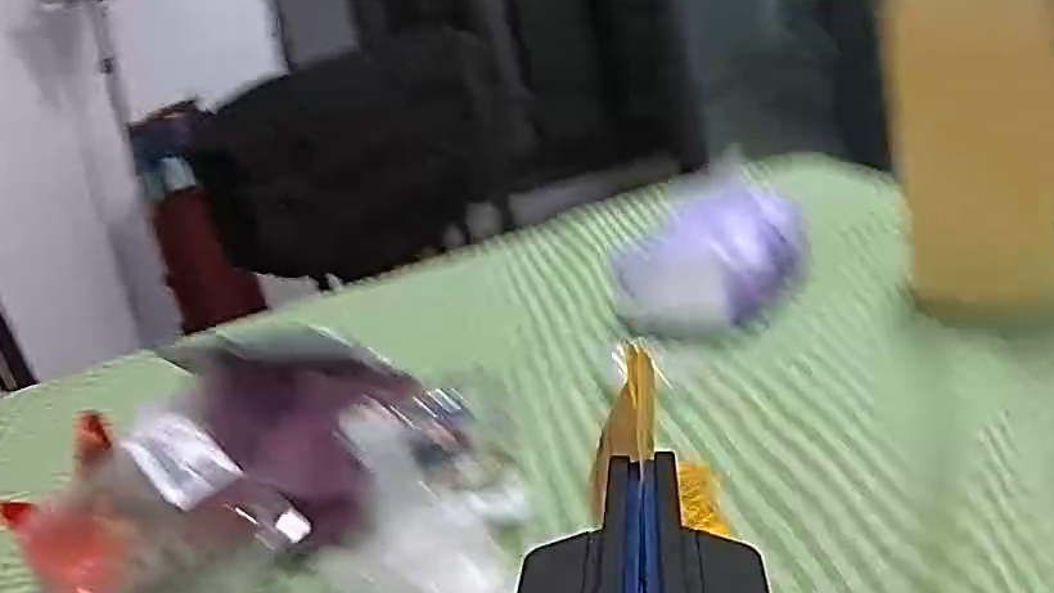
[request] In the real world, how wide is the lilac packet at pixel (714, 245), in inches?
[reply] 3.9 inches
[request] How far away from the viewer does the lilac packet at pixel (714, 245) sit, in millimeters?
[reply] 531 millimeters
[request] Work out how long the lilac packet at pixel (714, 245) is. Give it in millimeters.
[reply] 150 millimeters
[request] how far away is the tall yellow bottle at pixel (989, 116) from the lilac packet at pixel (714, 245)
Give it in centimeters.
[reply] 20.0 centimeters
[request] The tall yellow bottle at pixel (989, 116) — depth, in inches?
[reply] 17.0 inches
